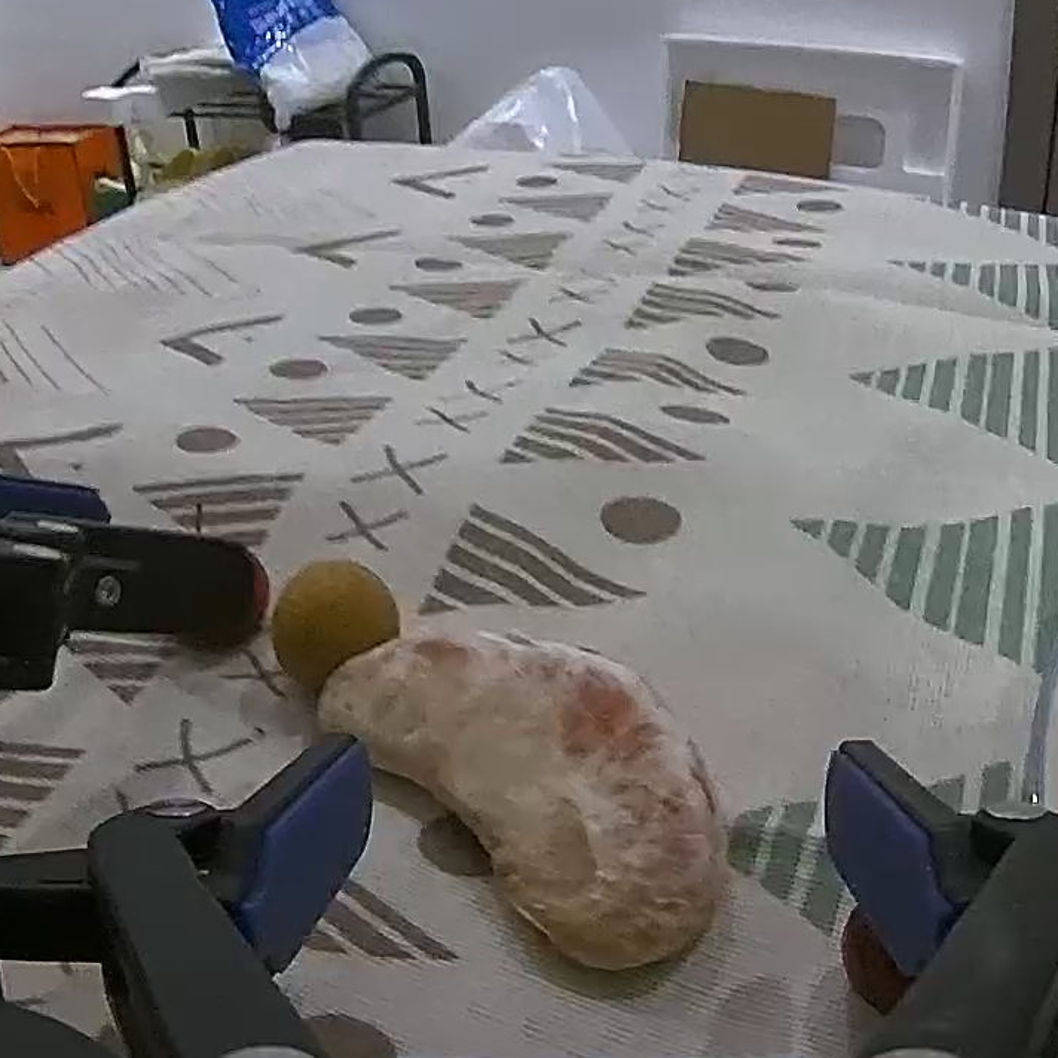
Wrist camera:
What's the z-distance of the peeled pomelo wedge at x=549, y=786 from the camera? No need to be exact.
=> about 19cm
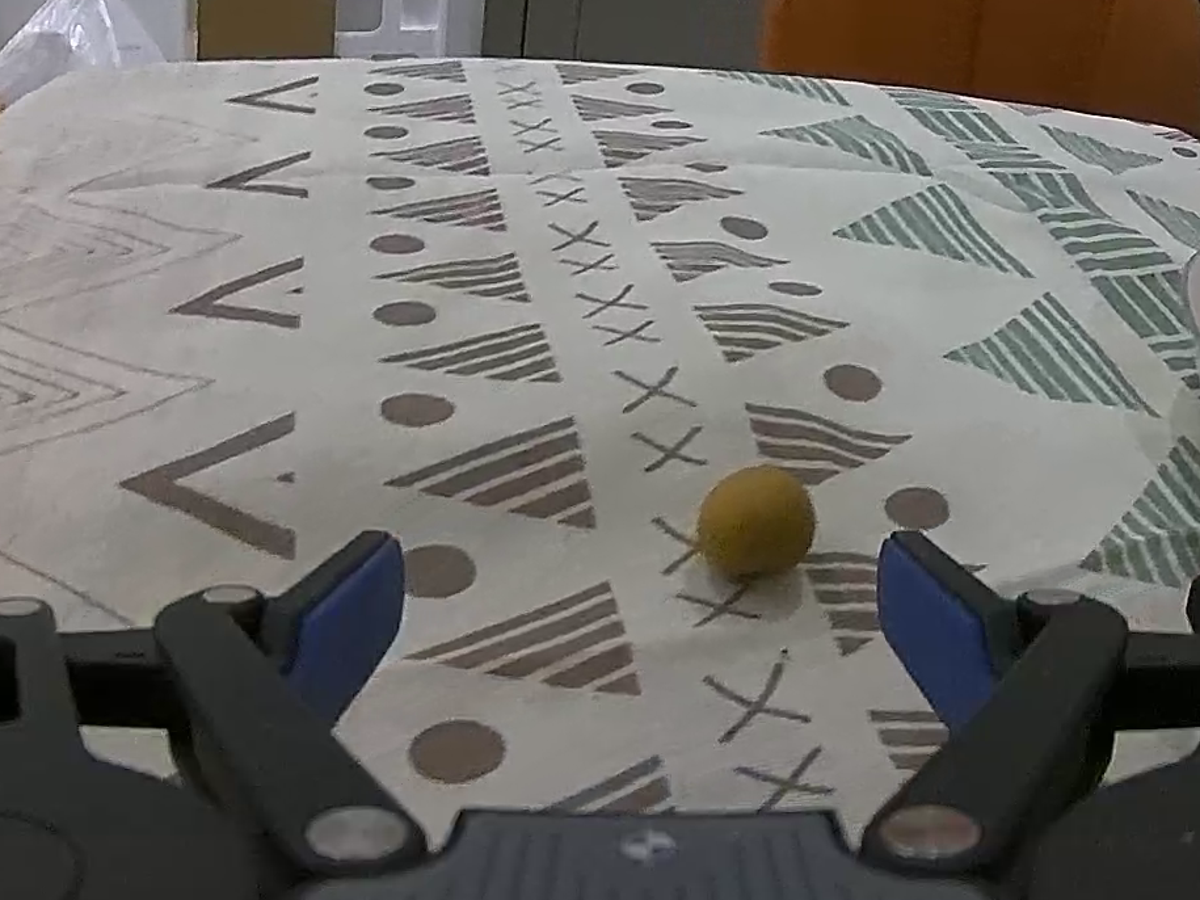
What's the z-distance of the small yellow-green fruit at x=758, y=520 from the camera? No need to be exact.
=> about 22cm
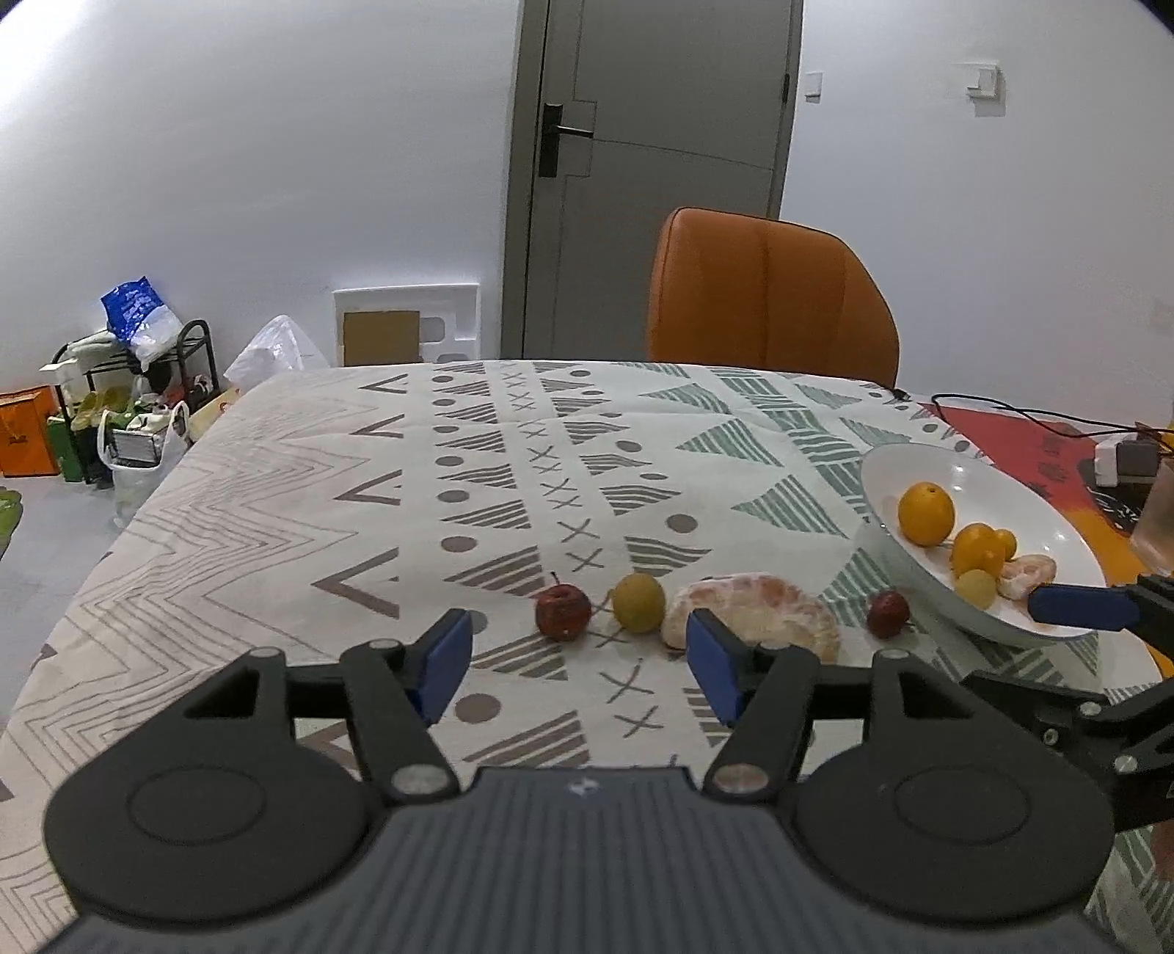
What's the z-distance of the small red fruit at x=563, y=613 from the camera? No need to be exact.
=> about 24cm
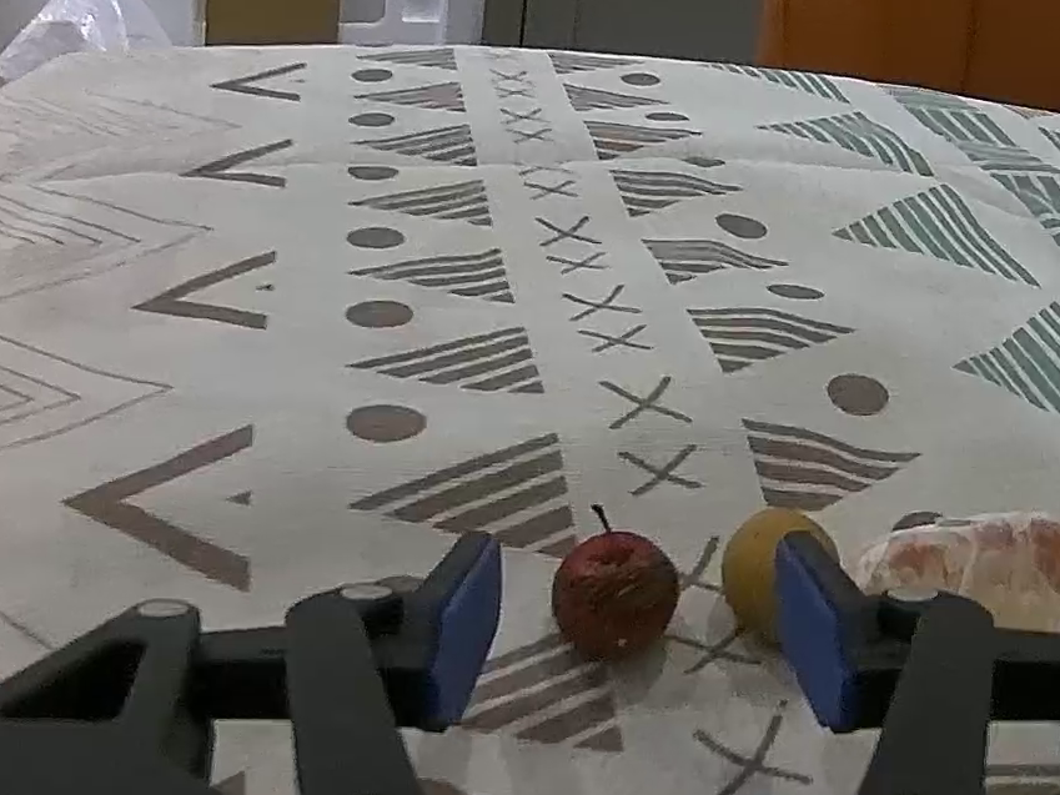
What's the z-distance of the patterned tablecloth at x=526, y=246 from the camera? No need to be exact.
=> about 30cm
